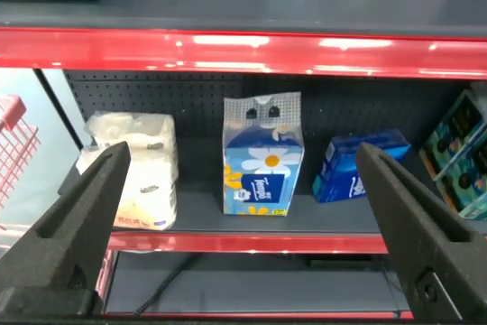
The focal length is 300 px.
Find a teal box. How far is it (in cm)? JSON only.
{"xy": [261, 117], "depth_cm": 50.6}
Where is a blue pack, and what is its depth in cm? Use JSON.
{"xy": [338, 185], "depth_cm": 61.4}
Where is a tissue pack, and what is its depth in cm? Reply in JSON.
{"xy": [478, 108], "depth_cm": 58.1}
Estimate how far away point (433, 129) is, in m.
0.752
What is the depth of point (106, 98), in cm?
71.1
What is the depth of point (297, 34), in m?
0.304
